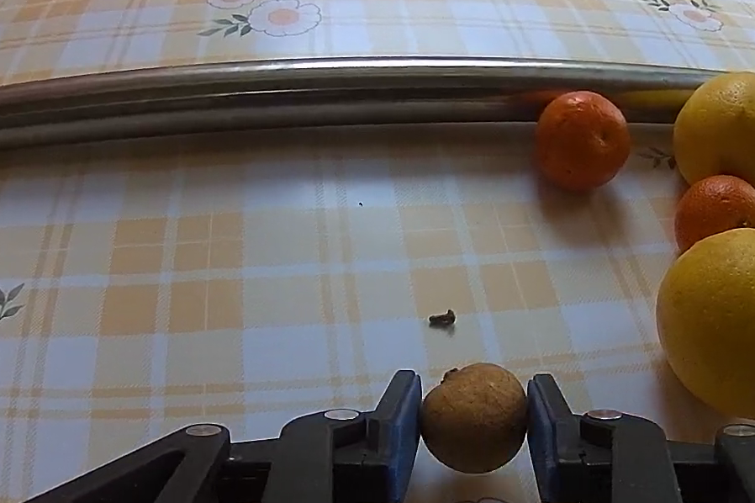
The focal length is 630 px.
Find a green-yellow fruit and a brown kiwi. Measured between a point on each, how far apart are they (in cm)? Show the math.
Green-yellow fruit: pixel (741, 309), depth ≈ 16.7 cm
Brown kiwi: pixel (474, 419), depth ≈ 13.4 cm
Difference across the image ≈ 7.9 cm
Depth difference = 16.7 - 13.4 = 3.3 cm
Total distance = sqrt(difference across the image^2 + depth difference^2) = sqrt(7.9^2 + 3.3^2) = 8.6 cm
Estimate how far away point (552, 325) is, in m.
0.209
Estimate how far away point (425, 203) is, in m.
0.234
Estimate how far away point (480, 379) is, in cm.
14.0
